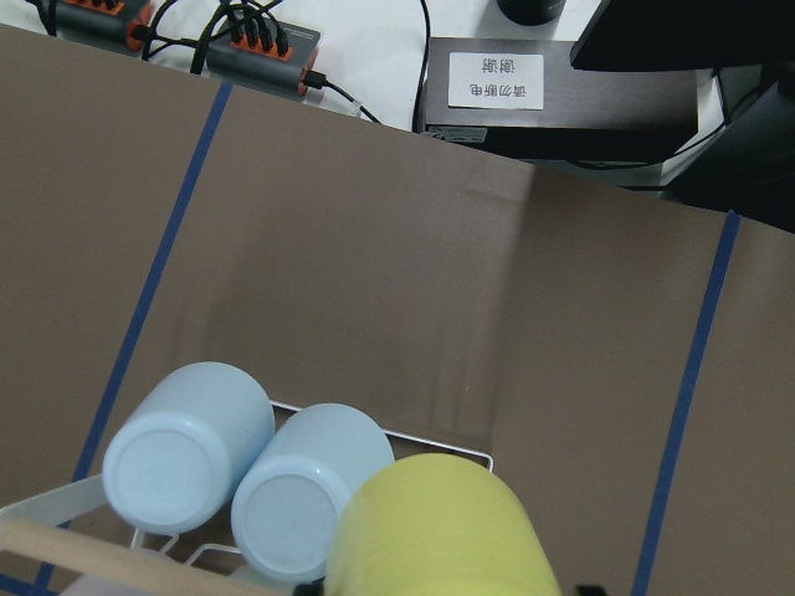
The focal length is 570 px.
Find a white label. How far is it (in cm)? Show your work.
Location: (498, 81)
Edge pixels: (450, 79), (543, 82)
Apparent size = sqrt((543 - 450)**2 + (82 - 79)**2) = 93 px
Physical size ~ 7.9 cm
Distance from the camera = focal length * physical size / apparent size = 570 * 7.9 / 93 = 48.4 cm
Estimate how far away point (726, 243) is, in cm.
42.5
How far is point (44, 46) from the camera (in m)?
0.463
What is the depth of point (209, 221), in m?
0.439
